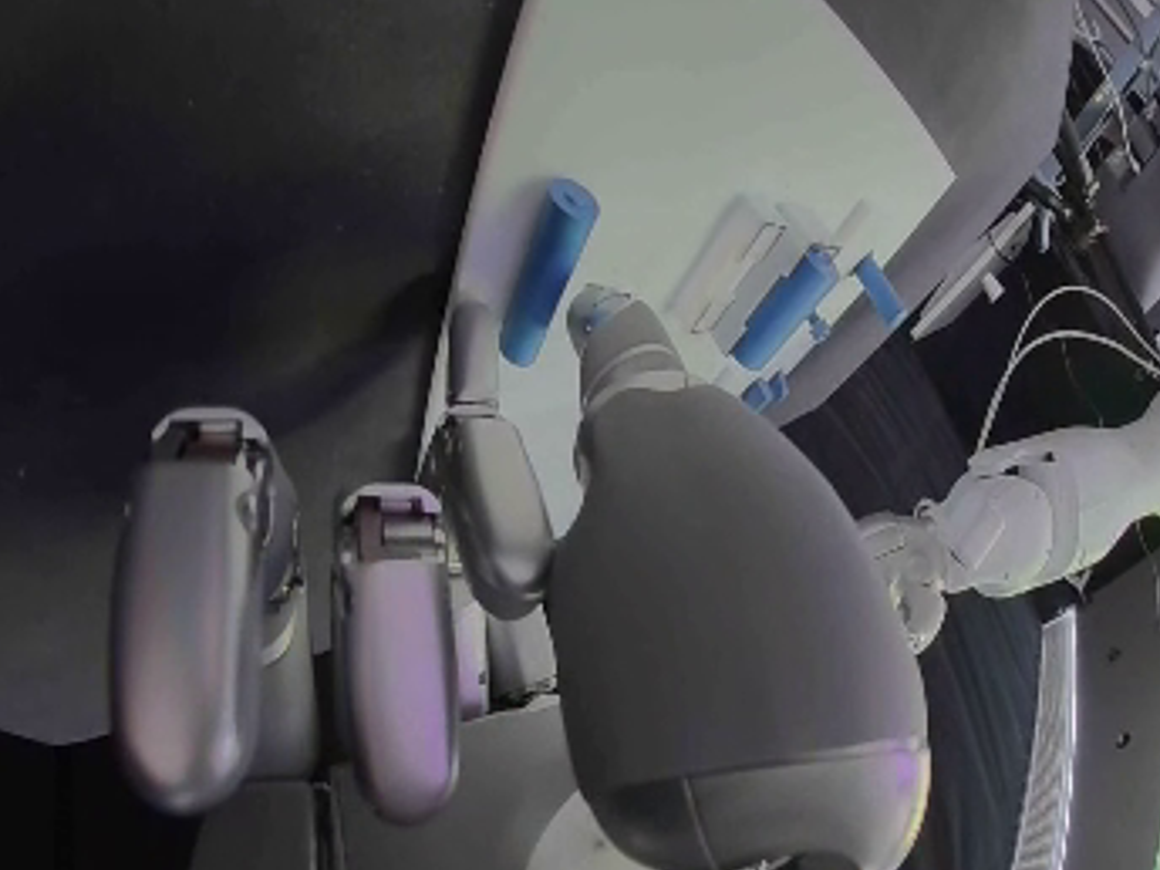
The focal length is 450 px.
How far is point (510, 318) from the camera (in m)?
0.13
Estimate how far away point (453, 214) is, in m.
0.11
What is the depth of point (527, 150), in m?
0.10
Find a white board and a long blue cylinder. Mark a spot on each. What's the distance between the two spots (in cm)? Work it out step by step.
White board: at (672, 62), depth: about 9.8 cm
Long blue cylinder: at (571, 207), depth: about 10.5 cm
Difference across the image: about 4.1 cm
Depth difference = 10.5 - 9.8 = 0.7 cm
Straight-line distance = sqrt(difference across the image^2 + depth difference^2) = sqrt(4.1^2 + 0.7^2) = 4.2 cm
